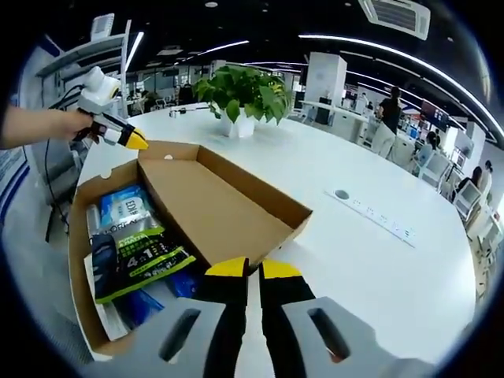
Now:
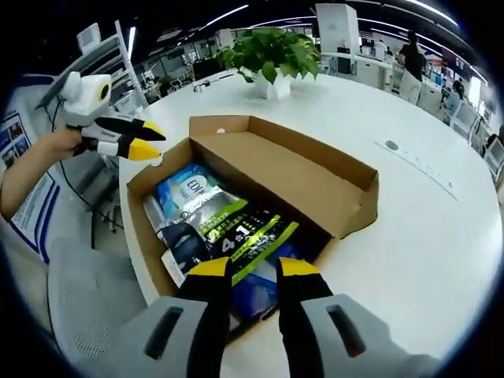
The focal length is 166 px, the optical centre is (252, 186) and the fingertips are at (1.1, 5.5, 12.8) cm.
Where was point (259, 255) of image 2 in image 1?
[151, 277]
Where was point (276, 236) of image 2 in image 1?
[172, 265]
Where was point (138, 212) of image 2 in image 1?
[80, 216]
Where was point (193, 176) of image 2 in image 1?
[133, 196]
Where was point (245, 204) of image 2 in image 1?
[161, 231]
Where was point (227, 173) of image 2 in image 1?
[157, 201]
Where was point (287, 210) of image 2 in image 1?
[188, 245]
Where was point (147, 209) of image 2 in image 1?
[88, 216]
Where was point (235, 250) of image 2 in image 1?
[136, 268]
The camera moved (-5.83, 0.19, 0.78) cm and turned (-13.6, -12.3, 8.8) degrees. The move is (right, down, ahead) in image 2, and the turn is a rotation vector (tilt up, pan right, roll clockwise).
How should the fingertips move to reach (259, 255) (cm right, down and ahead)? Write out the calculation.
In image 1: (151, 277)
Lens distortion: too large to triangulate
Depth by eye ≈ 14.0 cm
Right of the camera ≈ 0.6 cm
Down from the camera ≈ 6.2 cm
Offset = (right, down, depth) − fingertips = (0.6, 6.2, 14.0) − (1.1, 5.5, 12.8) = (-0.5, 0.7, 1.2) cm
Would closing now pinch that exact spot? maybe
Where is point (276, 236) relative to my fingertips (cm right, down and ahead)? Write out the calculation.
In image 1: (172, 265)
Lens distortion: too large to triangulate
Depth by eye ≈ 15.2 cm
Right of the camera ≈ 2.2 cm
Down from the camera ≈ 4.8 cm
Offset = (right, down, depth) − fingertips = (2.2, 4.8, 15.2) − (1.1, 5.5, 12.8) = (1.1, -0.7, 2.4) cm
Would closing now pinch that exact spot? no
